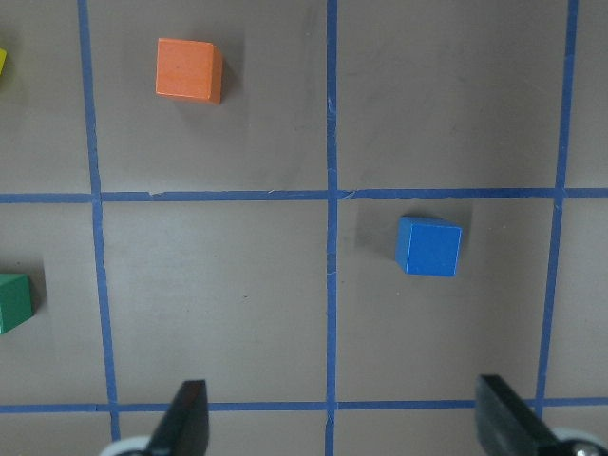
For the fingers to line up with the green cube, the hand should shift 31.1cm left.
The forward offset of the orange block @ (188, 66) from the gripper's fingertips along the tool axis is 24.6cm.
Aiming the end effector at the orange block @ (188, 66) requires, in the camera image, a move up.
